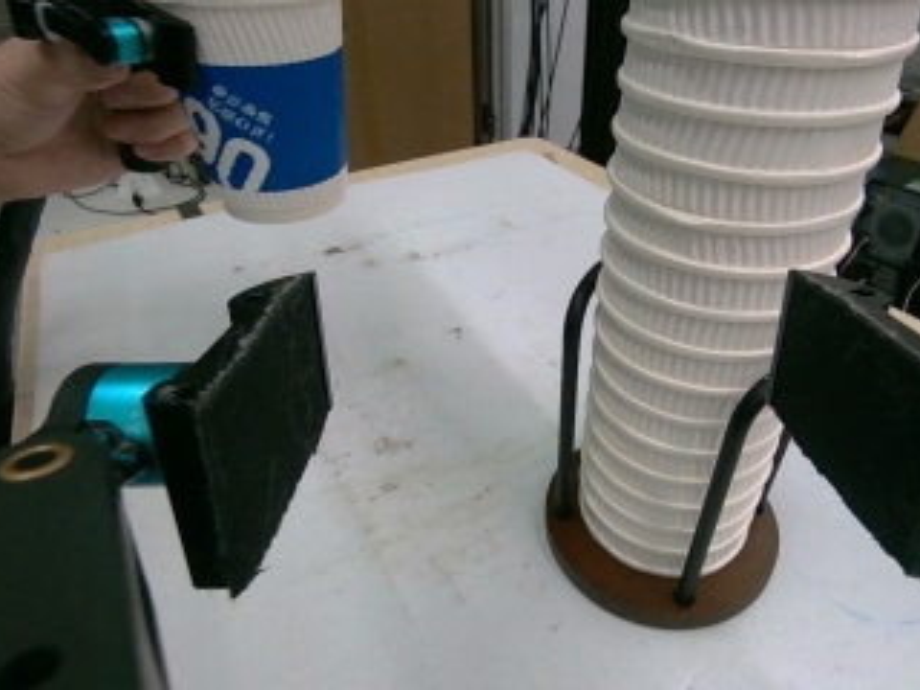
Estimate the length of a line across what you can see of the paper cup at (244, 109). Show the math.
Physical size ≈ 6.1 cm
Edge pixels: (189, 112), (344, 106)
Size in the image = √((344 − 189)² + (112 − 106)²) = 155 px
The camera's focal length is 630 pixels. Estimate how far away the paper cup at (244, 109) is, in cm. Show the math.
Distance = focal length × physical size / size in the image = 630 × 6.1 / 155 = 24.8 cm
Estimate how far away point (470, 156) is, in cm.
73.9
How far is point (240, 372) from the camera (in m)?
0.076
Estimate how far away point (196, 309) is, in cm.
46.6
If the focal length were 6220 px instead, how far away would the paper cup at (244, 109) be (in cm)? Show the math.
Distance = focal length × physical size / size in the image = 6220 × 6.1 / 155 = 244.8 cm
